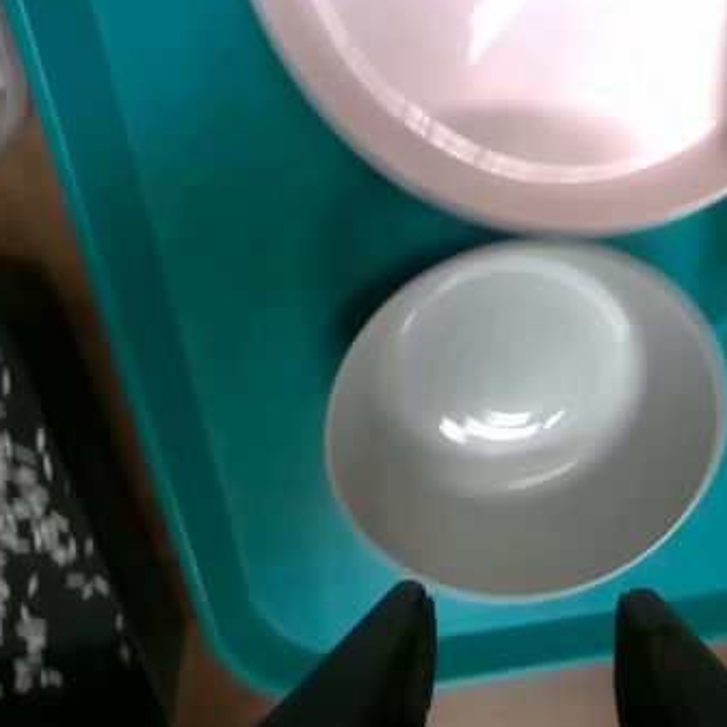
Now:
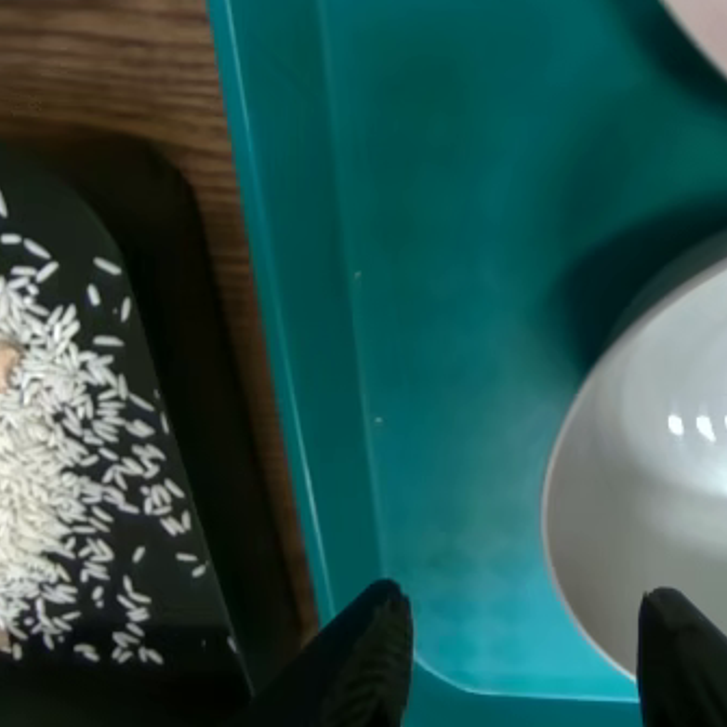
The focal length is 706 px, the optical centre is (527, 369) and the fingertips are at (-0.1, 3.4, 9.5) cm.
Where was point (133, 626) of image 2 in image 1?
[32, 657]
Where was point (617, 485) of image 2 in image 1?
[407, 462]
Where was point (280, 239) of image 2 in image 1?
[124, 313]
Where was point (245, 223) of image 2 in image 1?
[96, 302]
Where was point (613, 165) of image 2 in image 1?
[349, 237]
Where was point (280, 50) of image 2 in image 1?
[109, 188]
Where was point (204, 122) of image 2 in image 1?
[57, 239]
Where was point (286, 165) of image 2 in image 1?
[122, 262]
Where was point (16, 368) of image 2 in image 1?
out of view
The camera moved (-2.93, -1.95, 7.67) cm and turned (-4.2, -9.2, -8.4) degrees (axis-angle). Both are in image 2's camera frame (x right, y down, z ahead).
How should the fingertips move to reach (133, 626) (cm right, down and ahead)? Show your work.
Match in image 1: (32, 657)
Lens distortion: small
Corrected for the turn = (32, 657) rotated by (4.2, 9.2, 8.4) degrees = (165, 517)
Disparity in y = 517 - 626 = -109 px
Pixels from centre = 517 - 369 = 148 px
Depth = (focal length * move down - pixels from centre * move ahead) / disparity = (706 * (-1.95) - 148 * 7.67) / (-109) = (-1376.7 - 1135.16) / (-109) = -2511.86 / (-109) = 23.0 cm
Right of the camera ≈ -13.0 cm
Down from the camera ≈ 8.5 cm
From the fingertips = (right, down, depth) - fingertips = (-13.0, 8.5, 23.0) - (-0.1, 3.4, 9.5) = (-12.9, 5.1, 13.5) cm
Between the fingers? no
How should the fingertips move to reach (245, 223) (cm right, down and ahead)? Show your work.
Match in image 1: (96, 302)
Lens distortion: small, but there's too little parallax to triangulate reliably
Estimated depth ≈ 14.6 cm
Right of the camera = (x - centre x) * depth / focal length = (245 - 527) * 14.6 / 706 = -5.8 cm
Down from the camera = (y - centre y) * depth / focal length = (223 - 369) * 14.6 / 706 = -3.0 cm
From the fingertips = (right, down, depth) - fingertips = (-5.8, -3.0, 14.6) - (-0.1, 3.4, 9.5) = (-5.7, -6.4, 5.1) cm
Between the fingers? no
